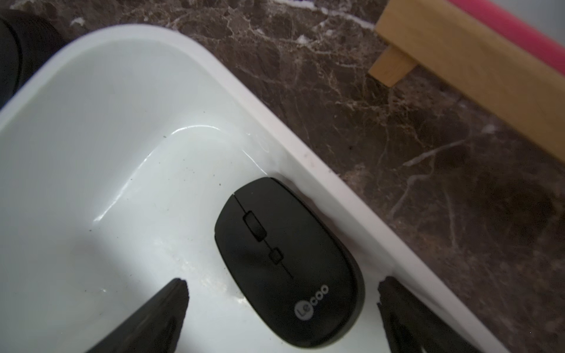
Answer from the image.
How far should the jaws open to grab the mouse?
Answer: 2.2 inches
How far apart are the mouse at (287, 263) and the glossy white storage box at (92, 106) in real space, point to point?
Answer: 4.7 inches
